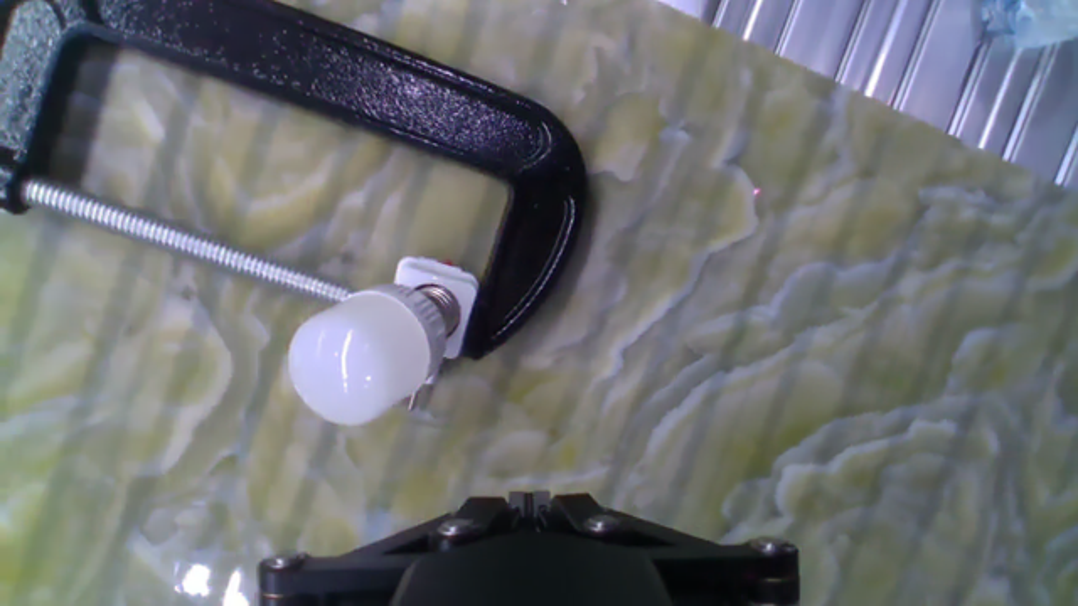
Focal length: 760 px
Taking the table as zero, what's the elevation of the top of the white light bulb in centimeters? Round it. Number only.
11
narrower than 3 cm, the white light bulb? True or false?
False.
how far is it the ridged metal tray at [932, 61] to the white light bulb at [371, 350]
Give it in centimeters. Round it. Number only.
36
